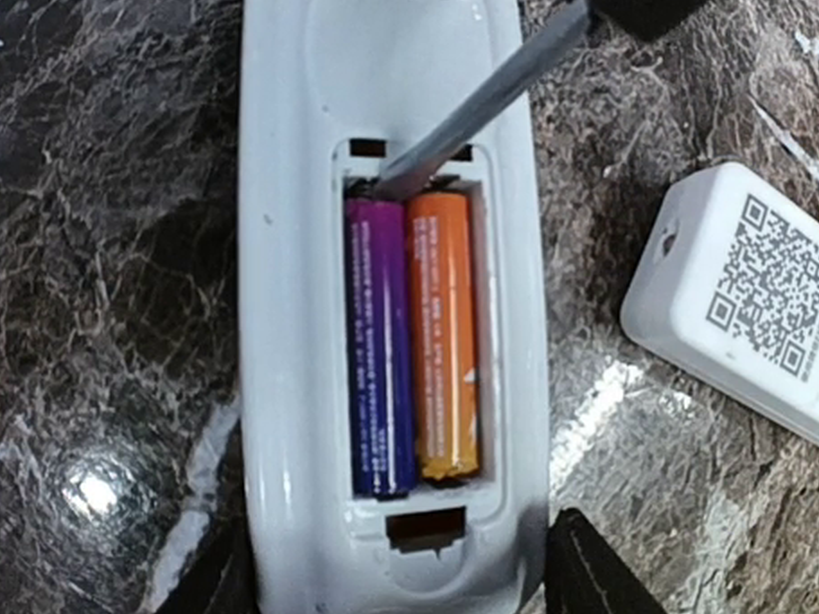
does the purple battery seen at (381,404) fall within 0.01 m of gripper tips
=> no
